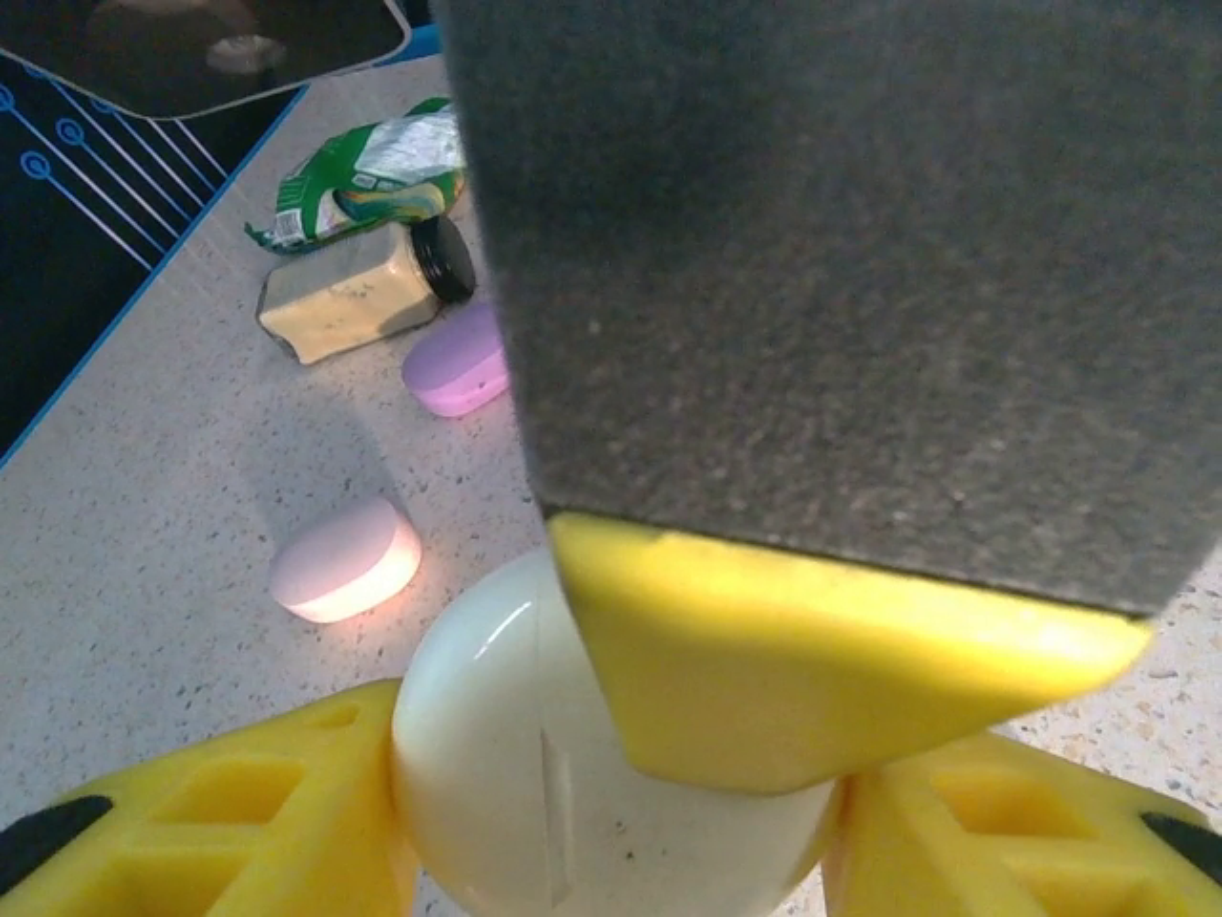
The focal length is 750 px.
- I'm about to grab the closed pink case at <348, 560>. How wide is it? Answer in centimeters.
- Looks like 4.0 cm.
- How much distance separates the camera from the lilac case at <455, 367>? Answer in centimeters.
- Approximately 32.6 cm.
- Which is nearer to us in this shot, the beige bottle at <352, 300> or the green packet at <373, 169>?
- The nearer one is the beige bottle.
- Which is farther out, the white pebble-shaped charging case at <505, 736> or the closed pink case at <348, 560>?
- The closed pink case is further.
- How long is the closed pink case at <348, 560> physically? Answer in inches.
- It's 2.3 in long.
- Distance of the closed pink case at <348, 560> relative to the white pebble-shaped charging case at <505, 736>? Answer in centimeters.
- Around 23.3 cm, point to point.
